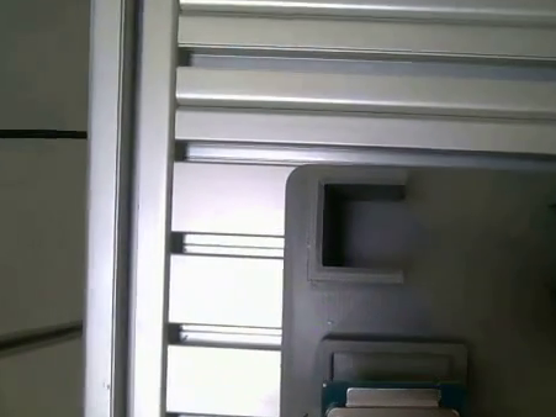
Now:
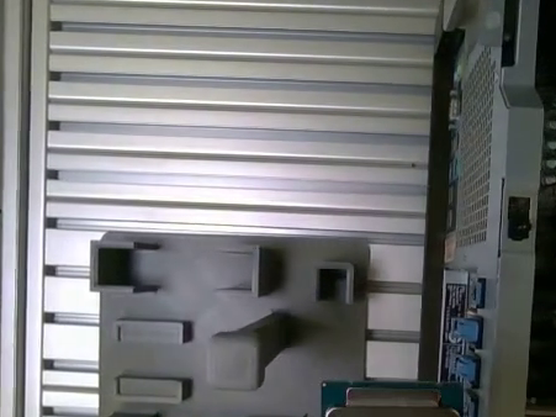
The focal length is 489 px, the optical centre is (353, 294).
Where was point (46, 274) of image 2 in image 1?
[171, 248]
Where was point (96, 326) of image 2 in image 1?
[267, 349]
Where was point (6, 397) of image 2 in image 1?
out of view
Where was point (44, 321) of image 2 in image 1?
[167, 336]
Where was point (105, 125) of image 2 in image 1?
out of view
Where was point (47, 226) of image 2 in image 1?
[175, 158]
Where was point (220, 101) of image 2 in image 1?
out of view
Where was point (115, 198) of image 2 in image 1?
[308, 103]
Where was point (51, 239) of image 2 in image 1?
[180, 184]
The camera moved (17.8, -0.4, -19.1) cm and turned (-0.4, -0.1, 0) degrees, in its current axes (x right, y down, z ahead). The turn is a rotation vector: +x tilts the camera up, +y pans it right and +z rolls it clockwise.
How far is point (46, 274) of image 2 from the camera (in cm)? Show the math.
Match in image 1: (171, 248)
Lens distortion: small
Without the rotation = (171, 248) rotated by (0.4, 0.1, 0) degrees = (172, 245)
Shift in x = 172 - 46 = 126 px
Pixels from centre = 172 - 353 = -181 px
Depth = (focal length × move right - pixels from centre × move ahead) / shift = (489 × 17.8 - (-181) × (-19.1)) / 126 = (8704.2 - 3457.1) / 126 = 5247.1 / 126 = 41.6 cm
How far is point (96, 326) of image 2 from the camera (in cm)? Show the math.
Match in image 1: (267, 349)
Lens distortion: small
Without the rotation = (267, 349) rotated by (0.4, 0.1, 0) degrees = (268, 346)
Shift in x = 268 - 96 = 172 px
Pixels from centre = 268 - 353 = -85 px
Depth = (focal length × move right - pixels from centre × move ahead) / shift = (489 × 17.8 - (-85) × (-19.1)) / 172 = (8704.2 - 1623.5) / 172 = 7080.7 / 172 = 41.2 cm
